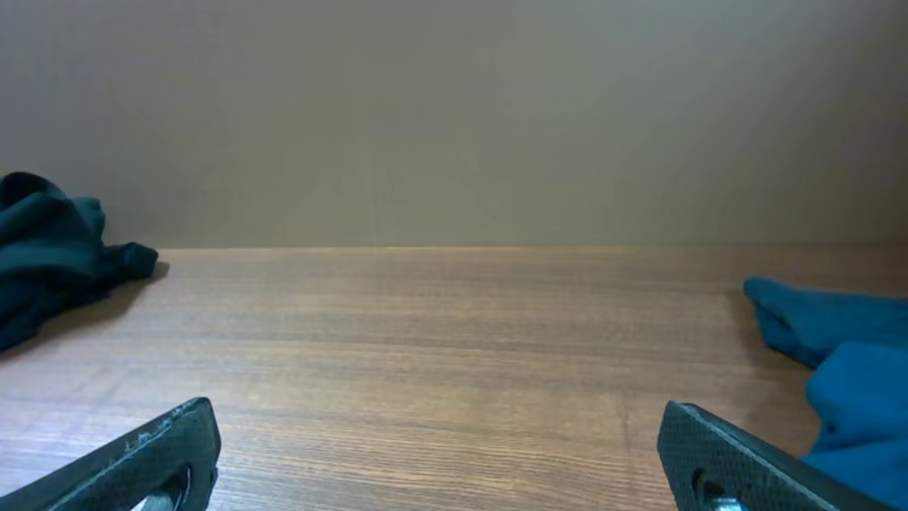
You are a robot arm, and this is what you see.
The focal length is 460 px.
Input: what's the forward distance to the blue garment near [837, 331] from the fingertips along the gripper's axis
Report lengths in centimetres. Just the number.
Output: 21.2
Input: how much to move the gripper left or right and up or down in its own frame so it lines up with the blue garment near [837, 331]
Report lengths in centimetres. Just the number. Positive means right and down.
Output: (+28.5, +12.0)
